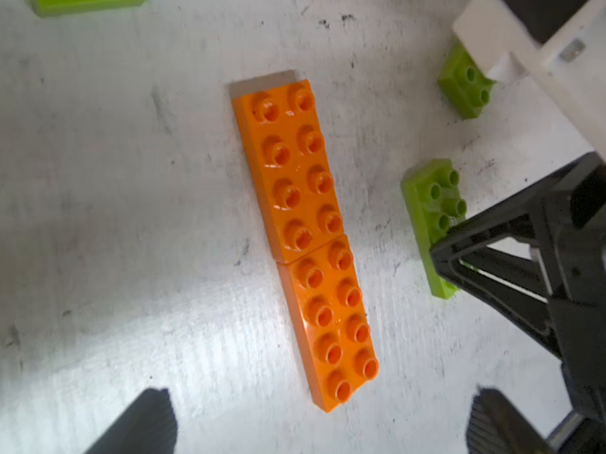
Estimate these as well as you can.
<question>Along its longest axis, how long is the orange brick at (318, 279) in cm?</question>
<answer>approximately 6.0 cm</answer>
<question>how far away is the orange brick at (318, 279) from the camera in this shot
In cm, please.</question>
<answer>approximately 17.4 cm</answer>
